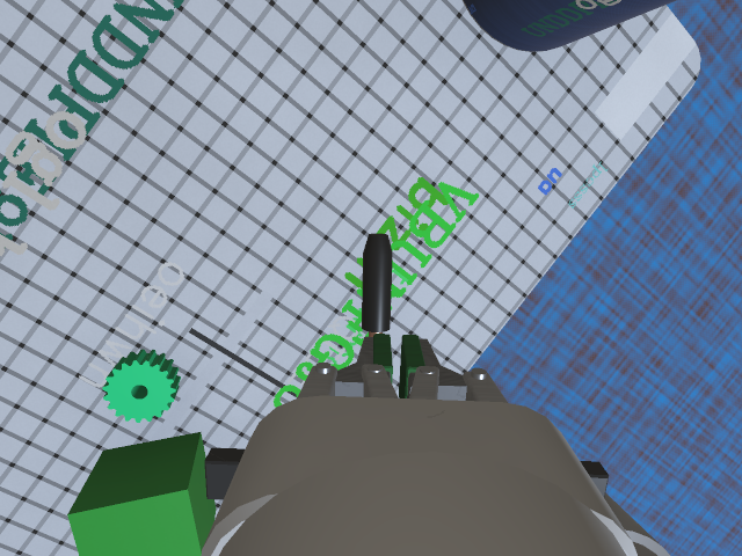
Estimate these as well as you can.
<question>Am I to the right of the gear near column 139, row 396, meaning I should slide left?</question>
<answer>Yes.</answer>
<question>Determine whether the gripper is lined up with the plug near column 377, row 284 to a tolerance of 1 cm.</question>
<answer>No.</answer>
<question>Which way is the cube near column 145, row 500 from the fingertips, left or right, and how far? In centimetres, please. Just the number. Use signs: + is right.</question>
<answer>-8.1</answer>
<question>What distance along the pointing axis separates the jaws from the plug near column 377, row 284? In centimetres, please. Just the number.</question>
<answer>1.5</answer>
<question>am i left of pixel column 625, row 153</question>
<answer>Yes.</answer>
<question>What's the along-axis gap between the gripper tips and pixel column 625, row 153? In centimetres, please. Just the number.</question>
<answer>5.2</answer>
